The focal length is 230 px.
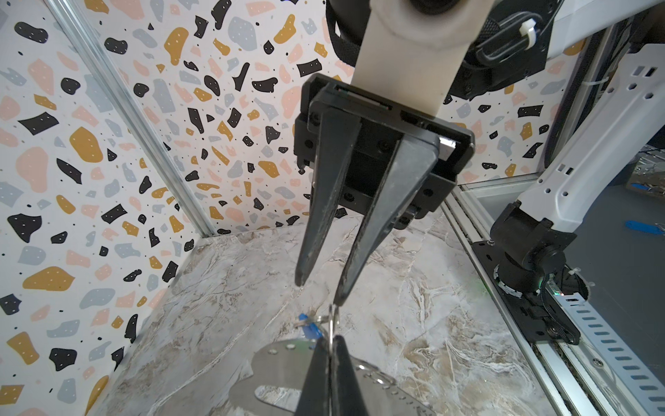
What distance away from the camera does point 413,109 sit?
0.128 m

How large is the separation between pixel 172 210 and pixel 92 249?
0.220 m

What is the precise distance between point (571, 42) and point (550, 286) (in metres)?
0.391

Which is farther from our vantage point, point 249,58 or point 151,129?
point 151,129

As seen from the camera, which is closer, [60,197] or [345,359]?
[345,359]

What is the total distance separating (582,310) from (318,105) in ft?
1.690

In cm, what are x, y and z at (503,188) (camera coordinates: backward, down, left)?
(-62.1, -7.7, -47.0)

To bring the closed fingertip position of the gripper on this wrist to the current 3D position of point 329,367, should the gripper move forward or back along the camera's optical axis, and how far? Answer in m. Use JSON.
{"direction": "back", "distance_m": 0.018}

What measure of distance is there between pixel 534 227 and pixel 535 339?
0.161 meters

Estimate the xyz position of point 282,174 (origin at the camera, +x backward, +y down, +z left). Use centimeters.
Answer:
(-67.0, -11.9, 13.1)

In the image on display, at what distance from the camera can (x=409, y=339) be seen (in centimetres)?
39.0

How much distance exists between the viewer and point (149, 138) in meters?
0.597

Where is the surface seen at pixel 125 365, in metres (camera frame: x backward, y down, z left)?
(-0.470, 0.276, 0.411)

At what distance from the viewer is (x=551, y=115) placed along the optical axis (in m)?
0.554

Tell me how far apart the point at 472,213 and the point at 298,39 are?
54.7 cm

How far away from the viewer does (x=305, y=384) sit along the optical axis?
0.228 feet

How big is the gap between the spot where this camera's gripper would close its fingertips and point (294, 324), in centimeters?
38.9

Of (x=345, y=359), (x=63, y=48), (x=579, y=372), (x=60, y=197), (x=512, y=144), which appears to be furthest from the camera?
(x=512, y=144)

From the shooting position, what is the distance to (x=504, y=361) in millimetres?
342

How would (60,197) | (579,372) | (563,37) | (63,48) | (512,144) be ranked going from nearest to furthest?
(563,37), (579,372), (60,197), (63,48), (512,144)

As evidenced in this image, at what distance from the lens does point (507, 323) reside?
381 millimetres

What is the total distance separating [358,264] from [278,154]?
1.915ft

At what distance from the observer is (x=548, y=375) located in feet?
1.072

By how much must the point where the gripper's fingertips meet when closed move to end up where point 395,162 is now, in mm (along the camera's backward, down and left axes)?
(-17, -76, -33)

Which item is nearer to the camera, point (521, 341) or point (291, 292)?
point (521, 341)

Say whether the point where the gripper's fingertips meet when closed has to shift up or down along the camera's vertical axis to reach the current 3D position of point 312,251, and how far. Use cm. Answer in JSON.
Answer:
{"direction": "up", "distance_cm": 3.8}

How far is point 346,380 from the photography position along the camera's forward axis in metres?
0.070
